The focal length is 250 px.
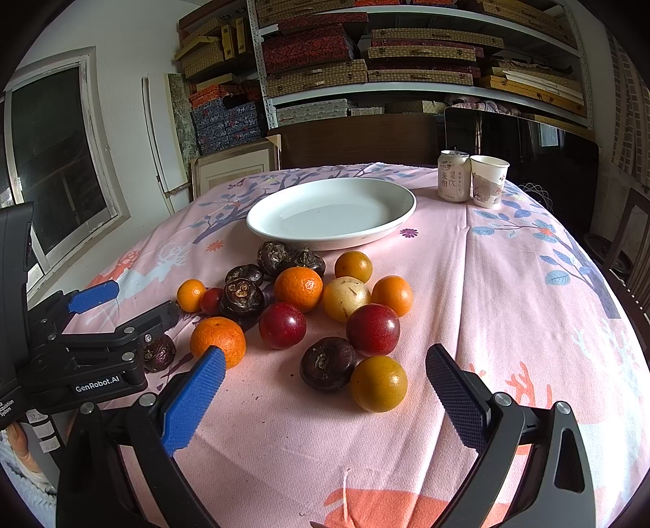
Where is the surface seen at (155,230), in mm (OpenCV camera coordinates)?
(-390, -105, 469)

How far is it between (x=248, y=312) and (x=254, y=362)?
52 mm

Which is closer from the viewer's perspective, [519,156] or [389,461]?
[389,461]

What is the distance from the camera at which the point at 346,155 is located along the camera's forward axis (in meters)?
1.173

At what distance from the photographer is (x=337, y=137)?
1.138m

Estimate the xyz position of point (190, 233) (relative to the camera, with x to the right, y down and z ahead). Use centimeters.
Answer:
(-27.0, -8.6, 44.2)

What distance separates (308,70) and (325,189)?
1.002m

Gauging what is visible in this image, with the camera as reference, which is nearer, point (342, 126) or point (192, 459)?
point (192, 459)

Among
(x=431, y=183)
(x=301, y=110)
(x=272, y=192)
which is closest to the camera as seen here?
(x=431, y=183)

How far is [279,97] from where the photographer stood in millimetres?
1087

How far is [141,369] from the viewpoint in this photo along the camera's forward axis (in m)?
0.092

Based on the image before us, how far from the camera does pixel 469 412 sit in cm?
6.6

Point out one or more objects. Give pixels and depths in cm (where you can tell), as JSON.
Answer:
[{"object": "white plate", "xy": [400, 211]}, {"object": "yellow-orange fruit", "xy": [379, 383], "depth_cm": 13.1}]

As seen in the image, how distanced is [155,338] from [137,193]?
146.9cm

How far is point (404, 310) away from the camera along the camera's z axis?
0.655ft

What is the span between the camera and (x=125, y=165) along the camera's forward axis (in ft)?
3.151

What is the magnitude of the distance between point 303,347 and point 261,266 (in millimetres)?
114

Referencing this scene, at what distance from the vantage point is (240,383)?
17.7cm
